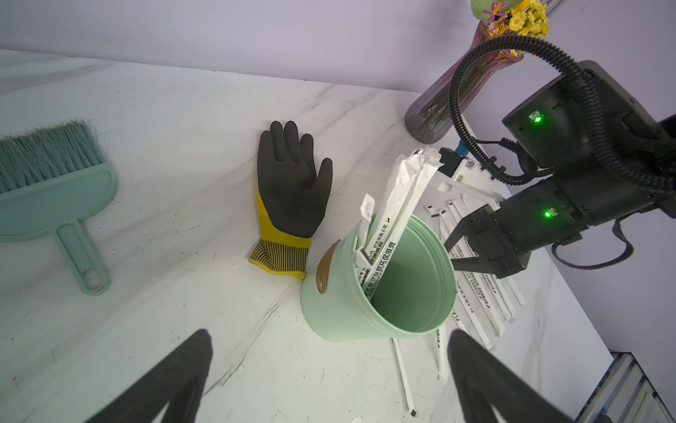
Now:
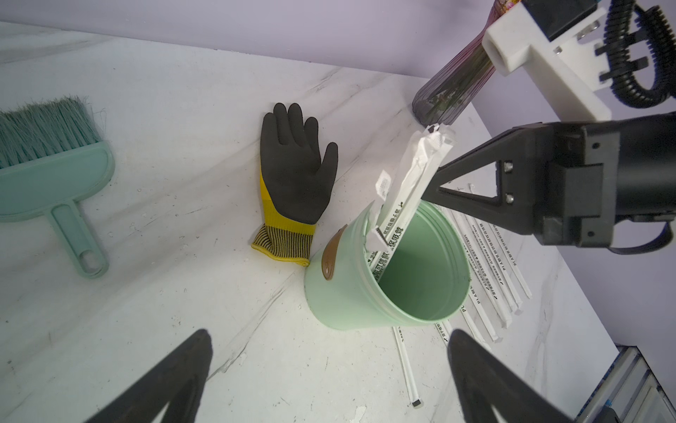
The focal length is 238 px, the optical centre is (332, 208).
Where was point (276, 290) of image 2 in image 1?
[273, 304]
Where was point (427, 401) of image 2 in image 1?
[422, 411]
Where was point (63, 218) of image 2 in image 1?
[68, 237]
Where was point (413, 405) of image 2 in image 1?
[410, 415]
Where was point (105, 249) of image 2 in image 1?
[107, 266]
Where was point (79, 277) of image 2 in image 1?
[82, 295]
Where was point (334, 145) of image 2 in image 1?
[328, 160]
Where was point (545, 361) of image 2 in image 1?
[539, 369]
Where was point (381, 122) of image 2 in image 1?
[374, 136]
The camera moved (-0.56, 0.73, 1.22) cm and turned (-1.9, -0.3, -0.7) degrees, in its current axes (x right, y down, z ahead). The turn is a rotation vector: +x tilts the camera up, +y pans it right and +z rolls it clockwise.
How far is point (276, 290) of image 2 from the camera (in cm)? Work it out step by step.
In image 1: (273, 304)
Lens distortion: small
Corrected for the turn = (273, 304) rotated by (1.9, 0.3, 0.7) degrees = (274, 294)
Parallax in y = 294 − 290 = 4 px, too small to triangulate
Estimated depth ≈ 28.8 cm
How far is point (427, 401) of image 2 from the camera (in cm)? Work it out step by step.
In image 1: (422, 411)
Lens distortion: small, but non-square pixels can throw off triangulation
Estimated depth ≈ 30.5 cm
